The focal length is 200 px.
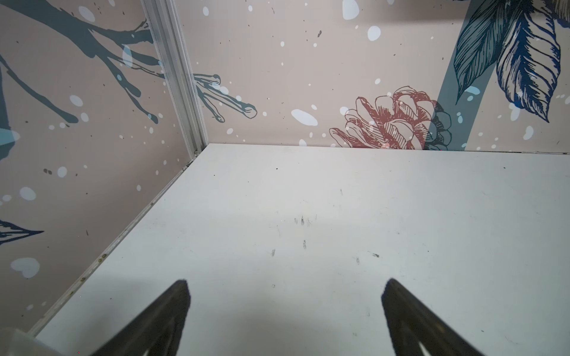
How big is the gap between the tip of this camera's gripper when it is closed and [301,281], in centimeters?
13.4

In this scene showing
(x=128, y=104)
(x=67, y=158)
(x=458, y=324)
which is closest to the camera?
(x=458, y=324)

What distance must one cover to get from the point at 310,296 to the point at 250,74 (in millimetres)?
407

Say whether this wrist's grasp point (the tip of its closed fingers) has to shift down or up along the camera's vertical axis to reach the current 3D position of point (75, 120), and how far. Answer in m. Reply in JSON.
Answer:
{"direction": "up", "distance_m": 0.116}

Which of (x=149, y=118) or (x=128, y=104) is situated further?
(x=149, y=118)

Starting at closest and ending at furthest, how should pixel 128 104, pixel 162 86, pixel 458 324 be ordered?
1. pixel 458 324
2. pixel 128 104
3. pixel 162 86

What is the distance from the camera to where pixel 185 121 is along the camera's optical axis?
47.2 cm

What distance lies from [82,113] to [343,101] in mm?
446

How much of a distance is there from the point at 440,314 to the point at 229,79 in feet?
1.606

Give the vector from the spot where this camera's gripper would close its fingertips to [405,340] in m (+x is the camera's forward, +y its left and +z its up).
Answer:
(-0.015, -0.049, -0.011)

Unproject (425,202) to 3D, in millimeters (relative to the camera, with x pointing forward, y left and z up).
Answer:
(303, -215, -41)

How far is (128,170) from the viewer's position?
13.51 inches

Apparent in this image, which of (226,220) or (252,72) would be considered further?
(252,72)

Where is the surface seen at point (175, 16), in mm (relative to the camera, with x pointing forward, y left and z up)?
(392, 212, 287)

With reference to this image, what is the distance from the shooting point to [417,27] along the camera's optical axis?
0.369 m

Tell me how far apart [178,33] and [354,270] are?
49.8 cm

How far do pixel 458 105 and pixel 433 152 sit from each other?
0.352ft

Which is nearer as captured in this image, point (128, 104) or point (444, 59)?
point (128, 104)

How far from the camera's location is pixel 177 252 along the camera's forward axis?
0.809 feet

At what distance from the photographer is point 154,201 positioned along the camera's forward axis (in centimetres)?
39.5

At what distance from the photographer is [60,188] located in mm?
251

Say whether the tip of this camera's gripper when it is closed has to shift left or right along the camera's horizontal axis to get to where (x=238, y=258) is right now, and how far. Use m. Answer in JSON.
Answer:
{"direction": "left", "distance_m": 0.052}

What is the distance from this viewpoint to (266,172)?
38.0cm

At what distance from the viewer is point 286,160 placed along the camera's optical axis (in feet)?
1.342

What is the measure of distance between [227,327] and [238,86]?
416mm

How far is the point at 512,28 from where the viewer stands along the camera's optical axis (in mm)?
354

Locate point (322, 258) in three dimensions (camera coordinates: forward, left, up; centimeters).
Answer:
(23.5, -4.6, -9.3)
